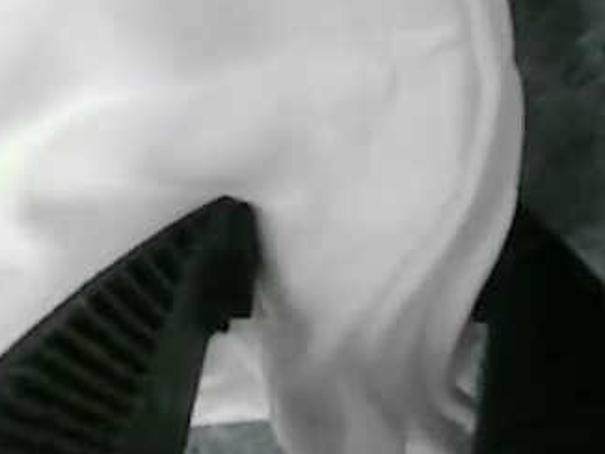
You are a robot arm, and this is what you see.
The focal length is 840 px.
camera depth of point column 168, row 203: 12.9 centimetres.
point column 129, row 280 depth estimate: 10.9 centimetres.
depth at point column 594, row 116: 10.8 centimetres.
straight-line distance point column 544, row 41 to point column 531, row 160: 1.6 centimetres.
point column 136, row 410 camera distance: 9.4 centimetres.
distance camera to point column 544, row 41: 10.5 centimetres.
